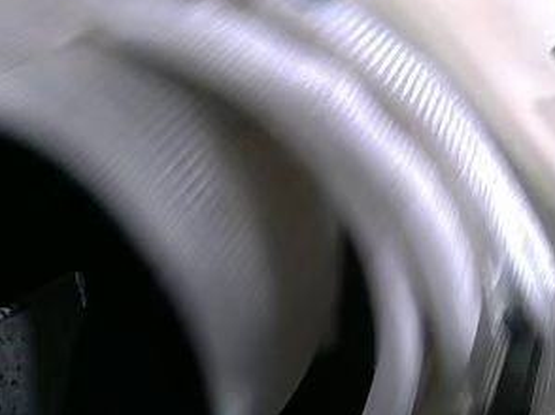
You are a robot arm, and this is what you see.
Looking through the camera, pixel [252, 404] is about 100 mm away.
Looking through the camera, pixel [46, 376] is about 86 mm away.
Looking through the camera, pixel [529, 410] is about 90 mm away.
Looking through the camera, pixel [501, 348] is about 88 mm away.
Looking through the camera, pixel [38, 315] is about 84 mm away.
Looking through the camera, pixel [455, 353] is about 86 mm away.
